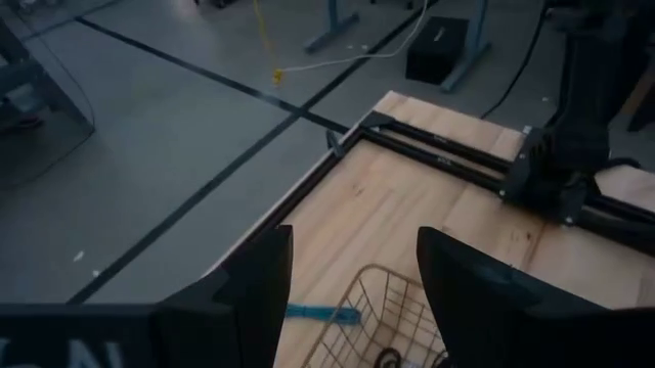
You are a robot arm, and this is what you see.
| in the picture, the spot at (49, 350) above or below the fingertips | below |
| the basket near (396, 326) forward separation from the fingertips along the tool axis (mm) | 288 |
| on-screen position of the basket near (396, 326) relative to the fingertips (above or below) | below |
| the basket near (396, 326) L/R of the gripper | right |
